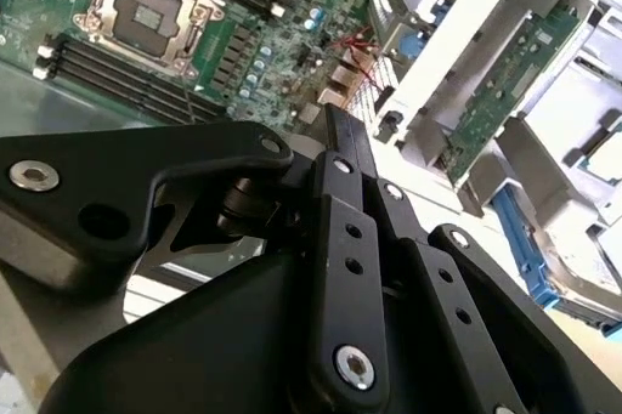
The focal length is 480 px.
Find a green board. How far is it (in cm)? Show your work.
Position in the image: (541, 39)
Endpoints: (444, 166), (567, 4)
Apparent size = √((567 - 444)² + (166 - 4)²) = 203 px
True size ≈ 14.8 cm
Distance = focal length · true size / apparent size = 480 · 14.8 / 203 = 35.0 cm
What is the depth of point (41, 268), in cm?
6.5
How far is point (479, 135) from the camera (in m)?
0.368
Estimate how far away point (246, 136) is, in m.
0.109
